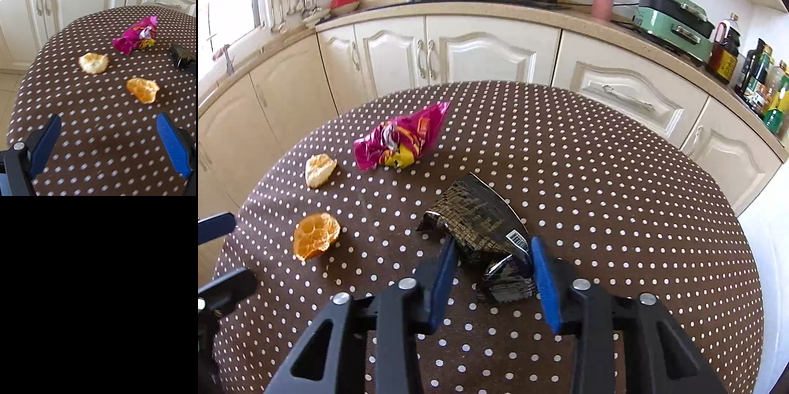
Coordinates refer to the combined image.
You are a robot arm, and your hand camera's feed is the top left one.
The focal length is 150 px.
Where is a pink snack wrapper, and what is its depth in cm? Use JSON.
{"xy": [136, 34], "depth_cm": 20.8}
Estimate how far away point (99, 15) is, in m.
0.299
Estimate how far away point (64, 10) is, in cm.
66.7
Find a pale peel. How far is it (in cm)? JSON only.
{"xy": [94, 63], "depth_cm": 18.8}
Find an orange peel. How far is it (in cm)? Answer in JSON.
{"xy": [142, 90], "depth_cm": 16.8}
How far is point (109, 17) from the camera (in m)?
0.294
